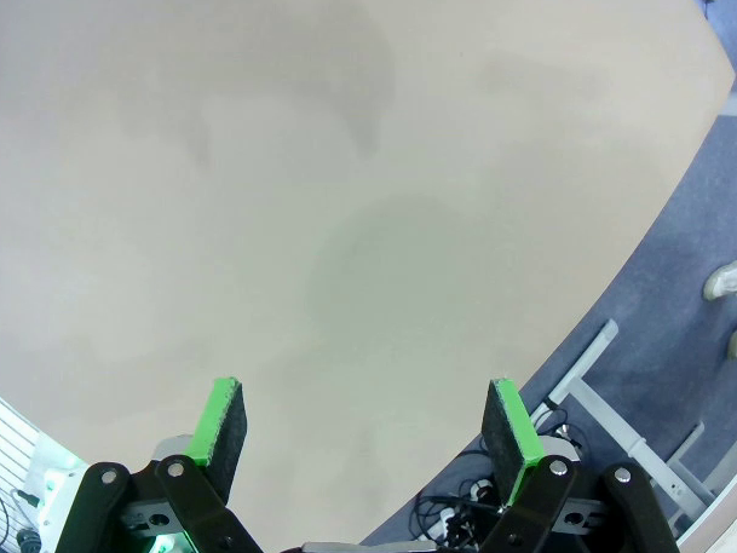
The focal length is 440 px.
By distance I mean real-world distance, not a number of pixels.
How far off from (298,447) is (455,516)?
51.78 inches

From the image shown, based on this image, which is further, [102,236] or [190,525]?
[102,236]

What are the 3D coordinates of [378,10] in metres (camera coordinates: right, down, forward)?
(0.006, -0.157, 0.225)

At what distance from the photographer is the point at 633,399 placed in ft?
4.816

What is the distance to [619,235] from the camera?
29.0 centimetres

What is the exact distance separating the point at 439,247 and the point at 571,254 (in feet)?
0.329

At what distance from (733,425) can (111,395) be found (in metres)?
2.712

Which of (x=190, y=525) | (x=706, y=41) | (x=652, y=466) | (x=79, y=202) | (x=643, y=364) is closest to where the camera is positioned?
(x=190, y=525)

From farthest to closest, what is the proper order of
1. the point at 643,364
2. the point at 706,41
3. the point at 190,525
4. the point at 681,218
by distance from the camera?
the point at 643,364, the point at 681,218, the point at 706,41, the point at 190,525

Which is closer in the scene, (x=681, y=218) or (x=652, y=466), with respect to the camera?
(x=652, y=466)

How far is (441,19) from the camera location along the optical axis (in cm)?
23.2

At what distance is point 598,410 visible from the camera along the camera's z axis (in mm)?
1189

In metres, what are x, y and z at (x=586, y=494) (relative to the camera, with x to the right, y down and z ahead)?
(0.049, 0.049, 0.082)

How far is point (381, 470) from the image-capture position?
1.040 feet

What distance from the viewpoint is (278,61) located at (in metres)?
0.227

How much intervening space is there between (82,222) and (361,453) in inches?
9.92

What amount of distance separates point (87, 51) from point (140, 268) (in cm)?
14.3

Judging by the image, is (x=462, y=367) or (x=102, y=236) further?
(x=462, y=367)

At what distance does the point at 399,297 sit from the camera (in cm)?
27.8

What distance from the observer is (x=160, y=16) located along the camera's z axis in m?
0.207

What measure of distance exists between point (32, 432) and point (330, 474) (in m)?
0.393

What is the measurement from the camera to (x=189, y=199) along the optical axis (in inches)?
9.50

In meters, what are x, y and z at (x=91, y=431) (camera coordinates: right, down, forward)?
(-0.212, 0.117, 0.273)
